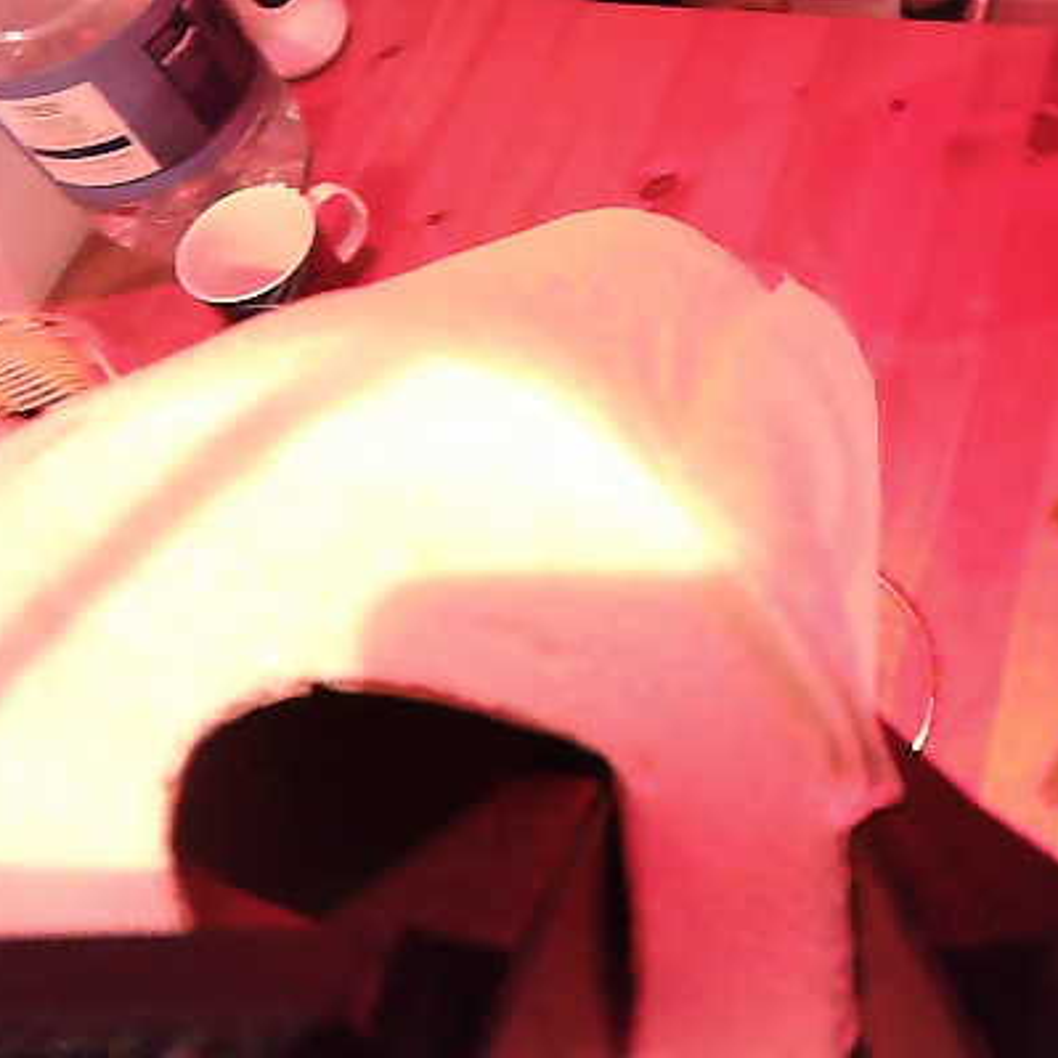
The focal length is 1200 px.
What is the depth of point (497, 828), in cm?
9.4
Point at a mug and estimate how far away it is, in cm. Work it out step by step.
Pixel: (255, 250)
Edges: (176, 275), (367, 211)
Apparent size = √((367 - 176)² + (275 - 211)²) = 201 px
True size ≈ 11.7 cm
Distance from the camera = focal length × true size / apparent size = 1200 × 11.7 / 201 = 69.9 cm
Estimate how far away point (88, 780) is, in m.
0.095
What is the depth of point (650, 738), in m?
0.098
